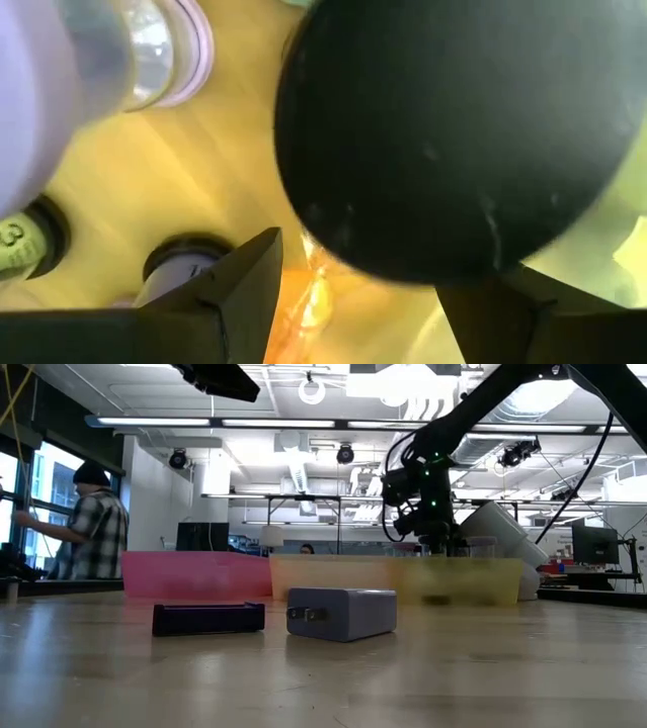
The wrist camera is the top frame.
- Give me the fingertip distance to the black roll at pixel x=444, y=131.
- Looks like 7 cm.
